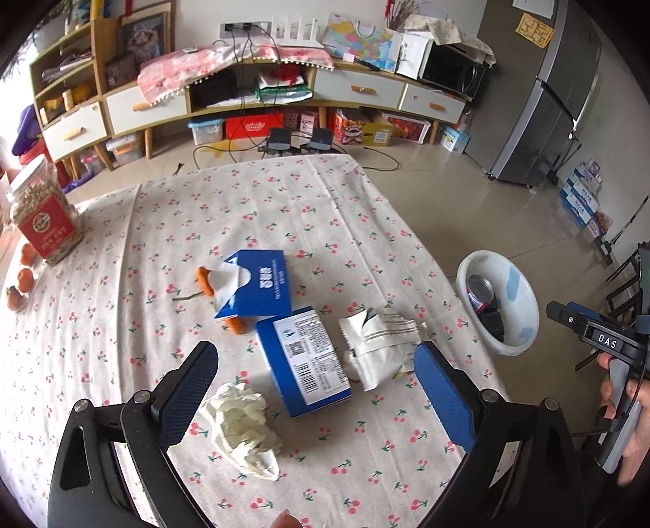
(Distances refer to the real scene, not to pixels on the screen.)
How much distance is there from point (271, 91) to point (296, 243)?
0.934 m

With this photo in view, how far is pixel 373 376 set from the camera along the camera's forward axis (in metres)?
0.195

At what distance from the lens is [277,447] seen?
15.3 centimetres

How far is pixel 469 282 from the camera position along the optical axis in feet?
1.056

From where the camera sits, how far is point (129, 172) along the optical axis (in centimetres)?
81.5

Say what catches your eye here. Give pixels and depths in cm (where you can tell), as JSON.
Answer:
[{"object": "torn white wrapper", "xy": [377, 345], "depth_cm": 21.1}, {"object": "cherry-print tablecloth", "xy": [284, 202], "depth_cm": 33.4}, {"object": "red label", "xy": [44, 219]}, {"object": "blue tissue box", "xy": [255, 284], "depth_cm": 21.5}, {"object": "crumpled white tissue", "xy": [240, 430], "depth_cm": 14.3}, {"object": "barcode label", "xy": [305, 361], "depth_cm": 20.0}]

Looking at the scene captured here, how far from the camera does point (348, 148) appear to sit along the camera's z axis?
3.664 ft

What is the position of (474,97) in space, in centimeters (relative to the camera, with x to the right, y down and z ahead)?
(106.1, -119.4, 111.5)

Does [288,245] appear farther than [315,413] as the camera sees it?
Yes

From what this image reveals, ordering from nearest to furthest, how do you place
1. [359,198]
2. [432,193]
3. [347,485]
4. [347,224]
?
[347,485], [347,224], [359,198], [432,193]

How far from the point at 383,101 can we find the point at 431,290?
117.9 cm

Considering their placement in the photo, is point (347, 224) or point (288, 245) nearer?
point (288, 245)

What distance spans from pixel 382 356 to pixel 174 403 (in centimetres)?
17.8

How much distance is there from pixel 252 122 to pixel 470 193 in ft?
3.824

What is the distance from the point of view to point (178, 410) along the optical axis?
0.217ft

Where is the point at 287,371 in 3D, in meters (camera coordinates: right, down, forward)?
(-0.025, 0.079, 0.193)

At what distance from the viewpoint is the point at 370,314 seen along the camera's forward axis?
23.4 cm

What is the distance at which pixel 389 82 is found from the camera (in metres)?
0.929
